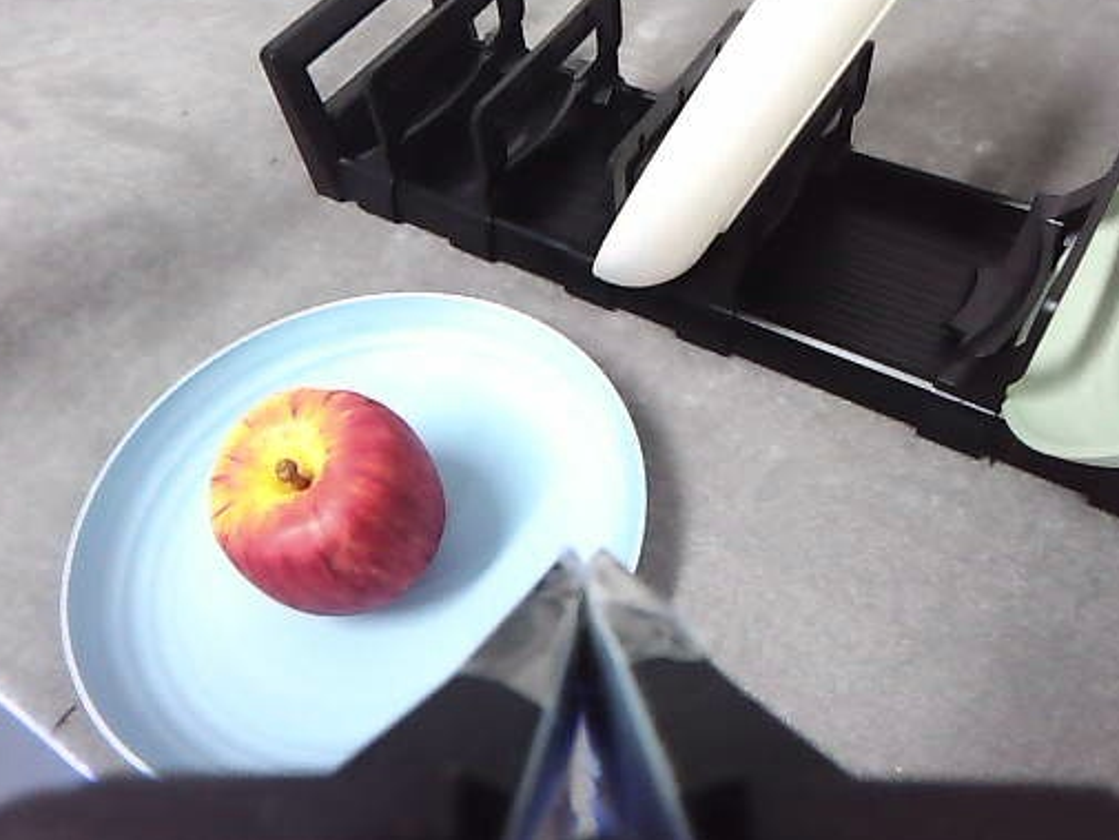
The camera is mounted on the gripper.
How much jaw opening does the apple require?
A gripper closing on the apple needs an opening of about 74 millimetres.
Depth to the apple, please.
The depth of the apple is 295 millimetres.
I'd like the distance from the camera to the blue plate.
The blue plate lies at roughly 334 millimetres from the camera.
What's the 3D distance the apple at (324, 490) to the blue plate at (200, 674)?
The blue plate at (200, 674) lies at a distance from the apple at (324, 490) of about 91 millimetres.
